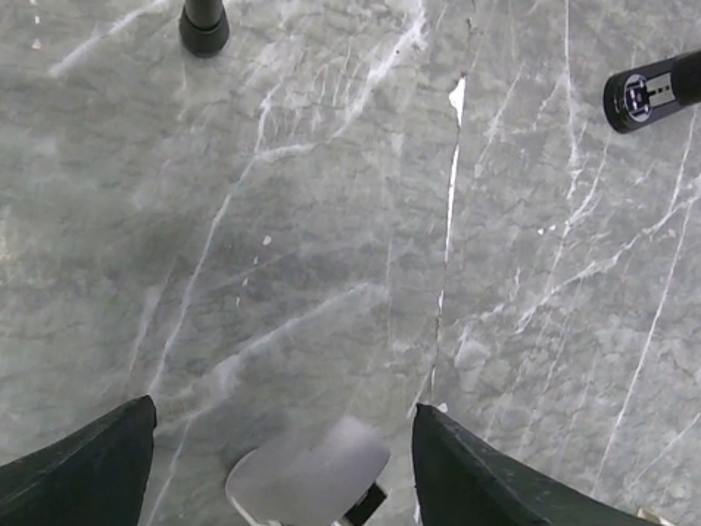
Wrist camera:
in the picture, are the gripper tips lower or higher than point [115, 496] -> higher
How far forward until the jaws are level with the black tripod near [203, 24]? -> 141mm
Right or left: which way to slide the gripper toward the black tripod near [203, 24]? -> left
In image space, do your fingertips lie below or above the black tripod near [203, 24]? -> below
